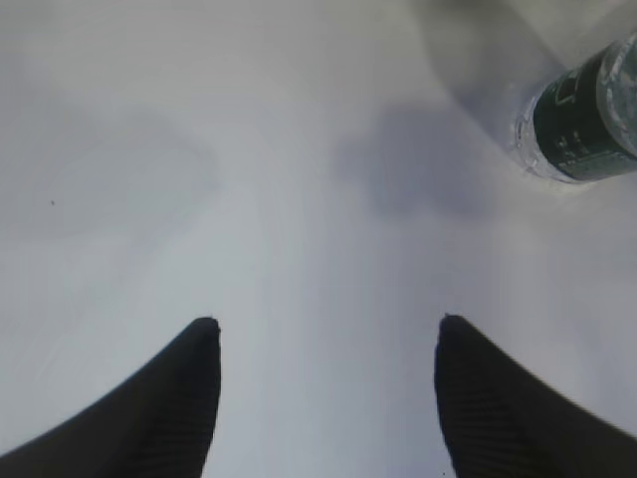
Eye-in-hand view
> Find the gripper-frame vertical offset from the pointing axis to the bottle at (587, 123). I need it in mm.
Up: 36mm.
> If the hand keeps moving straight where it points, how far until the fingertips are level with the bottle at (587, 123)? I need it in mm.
115mm.
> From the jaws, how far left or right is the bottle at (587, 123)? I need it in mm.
Right: 113mm.
